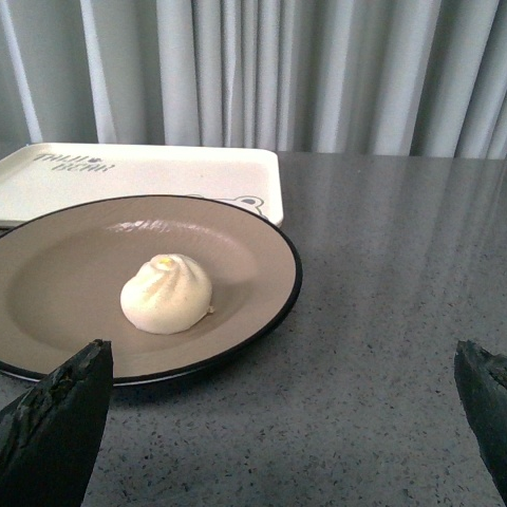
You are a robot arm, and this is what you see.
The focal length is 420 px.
### Splitting the photo down the middle, which half would be wrong to throw away if the bun is needed, right or left?
Left

### Suppose the gripper grabbed at its current spot and missed the bun; from the camera's view, was the miss to the right or left of the bun?
Right

### Suppose the lens faces south horizontally: is the plate at (30, 286) more to the east or west of the image centre?
East

